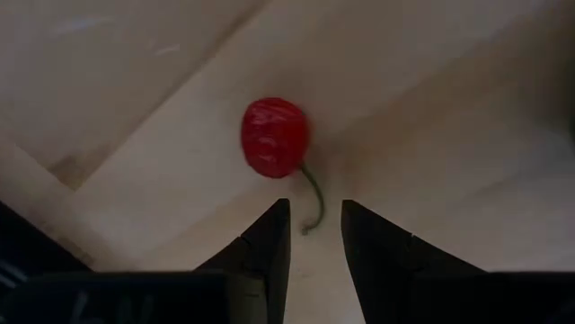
Input: Compute the displacement from the fingertips to the red cherry at column 274, row 124 in the end-effector frame. Give it in m. Use a full sentence.
Output: Using the gripper's own axes, the move from the fingertips to the red cherry at column 274, row 124 is 0.015 m left, 0.036 m up and 0.005 m back.
